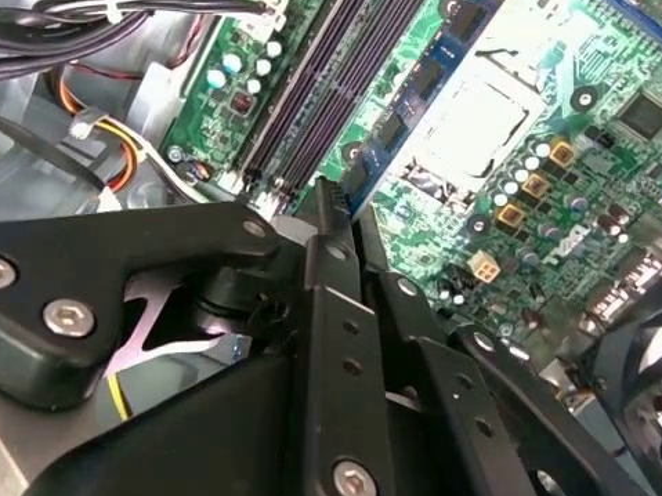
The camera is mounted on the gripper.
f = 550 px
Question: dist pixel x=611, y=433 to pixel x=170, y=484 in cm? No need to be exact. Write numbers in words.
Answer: twenty-five centimetres

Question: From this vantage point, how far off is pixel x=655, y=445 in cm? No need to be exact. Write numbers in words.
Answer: twenty-two centimetres

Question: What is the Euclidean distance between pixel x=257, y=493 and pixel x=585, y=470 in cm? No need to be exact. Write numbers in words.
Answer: six centimetres

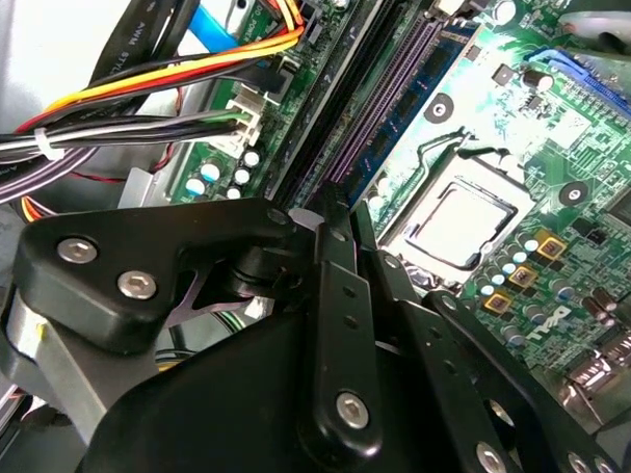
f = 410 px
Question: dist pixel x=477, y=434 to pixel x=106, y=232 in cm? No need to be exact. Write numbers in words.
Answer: eight centimetres

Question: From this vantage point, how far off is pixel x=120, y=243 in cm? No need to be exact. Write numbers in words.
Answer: eight centimetres

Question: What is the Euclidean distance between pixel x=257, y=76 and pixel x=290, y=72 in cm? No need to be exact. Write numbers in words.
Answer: two centimetres

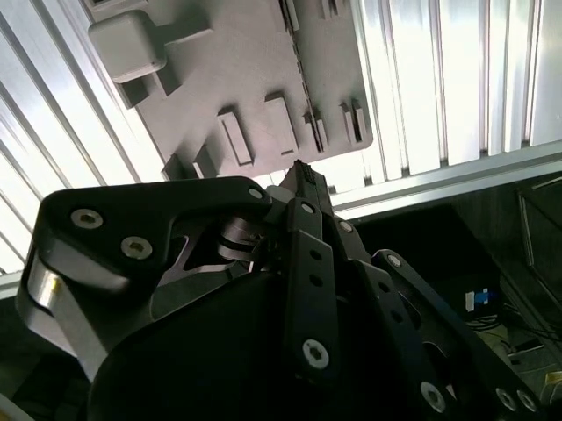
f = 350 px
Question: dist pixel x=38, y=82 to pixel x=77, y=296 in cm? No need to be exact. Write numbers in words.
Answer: thirty-four centimetres

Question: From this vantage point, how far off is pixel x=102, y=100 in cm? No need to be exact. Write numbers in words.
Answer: thirty-three centimetres

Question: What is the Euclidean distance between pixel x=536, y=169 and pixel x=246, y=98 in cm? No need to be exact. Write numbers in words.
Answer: thirty-one centimetres

